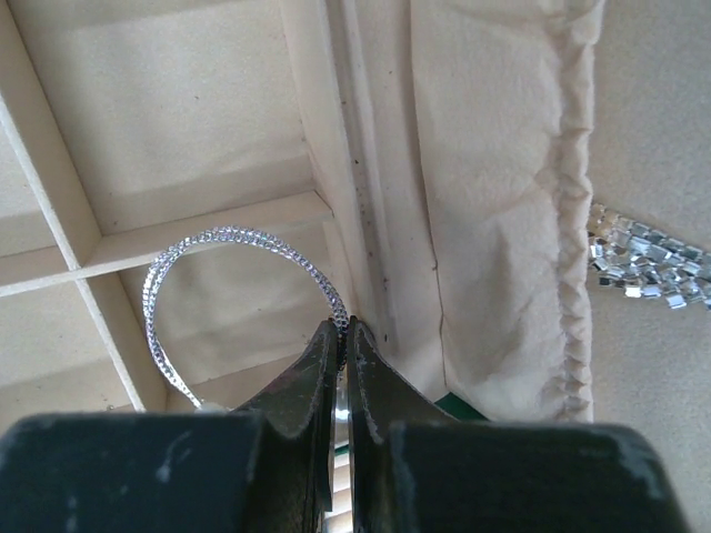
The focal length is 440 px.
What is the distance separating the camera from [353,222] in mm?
131

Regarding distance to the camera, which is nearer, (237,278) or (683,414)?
(683,414)

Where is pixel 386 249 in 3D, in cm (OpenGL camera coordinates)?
(0.9, 0.6, -13.4)

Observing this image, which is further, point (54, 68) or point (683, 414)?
point (54, 68)

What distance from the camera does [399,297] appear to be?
5.57 inches

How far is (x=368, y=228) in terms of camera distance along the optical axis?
128 millimetres

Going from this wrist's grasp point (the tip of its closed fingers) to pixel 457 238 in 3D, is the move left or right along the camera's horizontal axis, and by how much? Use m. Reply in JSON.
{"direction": "right", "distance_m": 0.032}

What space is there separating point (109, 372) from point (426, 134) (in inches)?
6.01

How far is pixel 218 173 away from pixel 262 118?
0.084 feet

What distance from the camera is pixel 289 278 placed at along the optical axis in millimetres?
180

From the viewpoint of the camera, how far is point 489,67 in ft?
0.299

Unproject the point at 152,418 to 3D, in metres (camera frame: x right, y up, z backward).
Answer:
(-0.016, -0.011, -0.034)

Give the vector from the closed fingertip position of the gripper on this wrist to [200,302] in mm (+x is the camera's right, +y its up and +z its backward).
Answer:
(-58, 7, -24)

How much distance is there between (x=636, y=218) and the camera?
0.084 m

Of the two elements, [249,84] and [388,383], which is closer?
[388,383]

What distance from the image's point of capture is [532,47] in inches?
3.26

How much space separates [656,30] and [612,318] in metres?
0.057

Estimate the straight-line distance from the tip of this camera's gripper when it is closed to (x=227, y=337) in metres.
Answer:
0.060

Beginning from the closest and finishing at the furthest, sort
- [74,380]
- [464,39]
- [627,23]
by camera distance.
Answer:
1. [627,23]
2. [464,39]
3. [74,380]

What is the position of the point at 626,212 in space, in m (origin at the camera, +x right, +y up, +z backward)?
(0.054, 0.011, -0.086)

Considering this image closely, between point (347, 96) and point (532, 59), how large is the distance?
47 millimetres

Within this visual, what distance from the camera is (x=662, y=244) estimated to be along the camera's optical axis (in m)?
0.080

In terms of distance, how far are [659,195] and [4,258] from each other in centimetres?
18.8

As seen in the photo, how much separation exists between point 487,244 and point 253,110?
9.4cm

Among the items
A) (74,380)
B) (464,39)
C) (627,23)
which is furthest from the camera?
(74,380)

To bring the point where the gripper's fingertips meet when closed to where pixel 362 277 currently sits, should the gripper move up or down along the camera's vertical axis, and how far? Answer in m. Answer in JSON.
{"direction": "up", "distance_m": 0.018}

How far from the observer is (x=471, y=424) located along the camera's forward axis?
0.034 m
